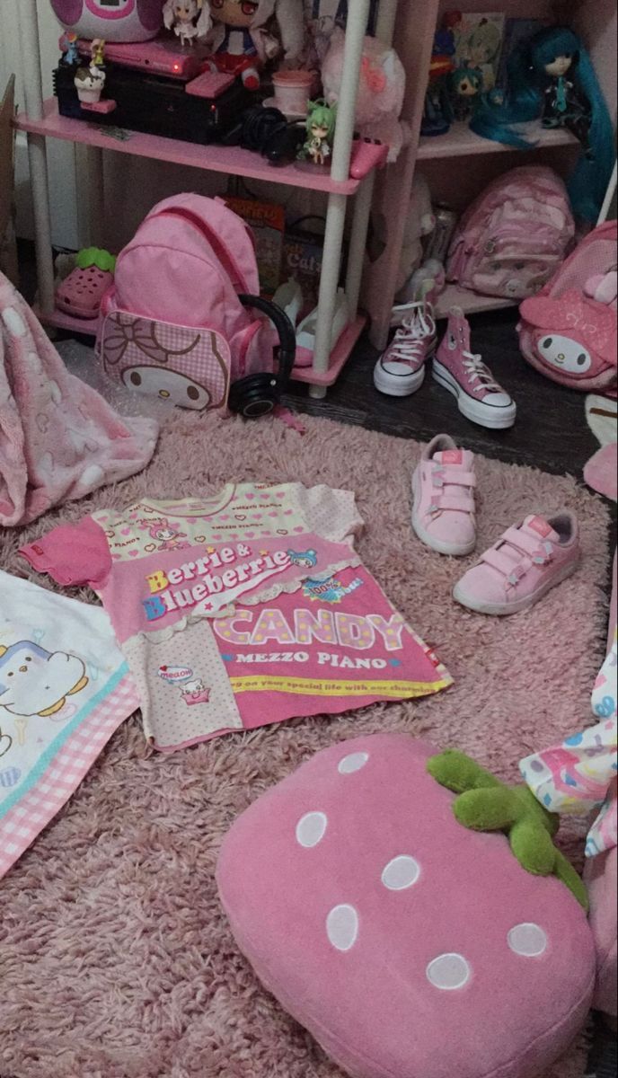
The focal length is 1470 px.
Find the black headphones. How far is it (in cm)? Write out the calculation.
Pixel: (263, 383)
Edges: (252, 419), (279, 307)
Apparent span = √((279 − 252)² + (419 − 307)²) = 115 px
Actual span ≈ 18.6 cm
Depth = focal length × actual span / apparent span = 1470 × 18.6 / 115 = 237.8 cm
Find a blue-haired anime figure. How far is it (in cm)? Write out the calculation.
Pixel: (557, 103)
Edges: (522, 43), (602, 203)
Apparent span = √((602 − 522)² + (203 − 43)²) = 179 px
Actual span ≈ 29.1 cm
Depth = focal length × actual span / apparent span = 1470 × 29.1 / 179 = 239.0 cm
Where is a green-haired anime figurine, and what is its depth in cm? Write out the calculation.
Pixel: (320, 131)
Edges: (315, 163), (322, 98)
Apparent span = √((322 − 315)² + (163 − 98)²) = 65 px
Actual span ≈ 10.3 cm
Depth = focal length × actual span / apparent span = 1470 × 10.3 / 65 = 232.9 cm
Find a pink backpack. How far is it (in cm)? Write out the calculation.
Pixel: (186, 306)
Edges: (181, 405), (189, 194)
Apparent span = √((189 − 181)² + (405 − 194)²) = 211 px
Actual span ≈ 33.7 cm
Depth = focal length × actual span / apparent span = 1470 × 33.7 / 211 = 234.8 cm
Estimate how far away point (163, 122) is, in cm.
232.5
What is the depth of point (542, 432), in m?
2.461
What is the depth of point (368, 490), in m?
2.300
